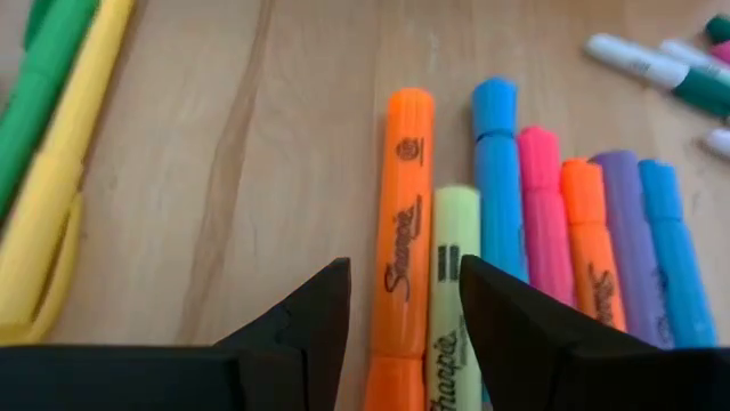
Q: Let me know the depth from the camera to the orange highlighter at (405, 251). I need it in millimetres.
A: About 112 millimetres from the camera.
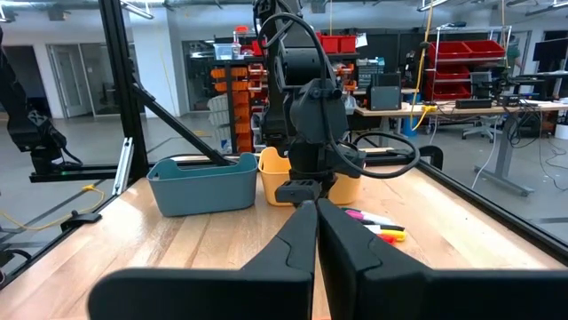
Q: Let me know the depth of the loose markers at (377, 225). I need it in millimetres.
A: About 467 millimetres from the camera.
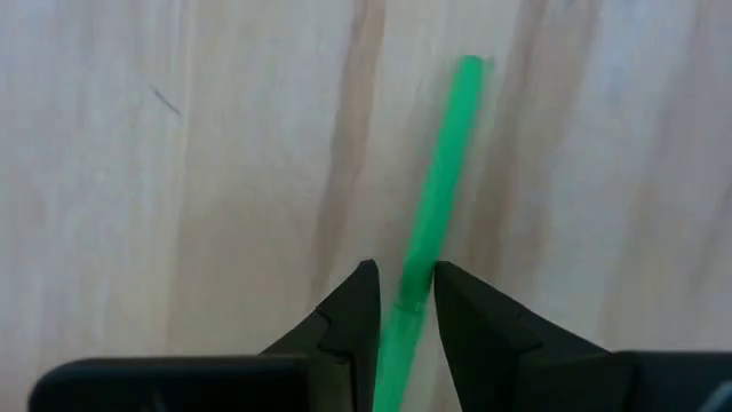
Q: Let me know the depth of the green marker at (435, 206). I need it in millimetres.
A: About 111 millimetres from the camera.
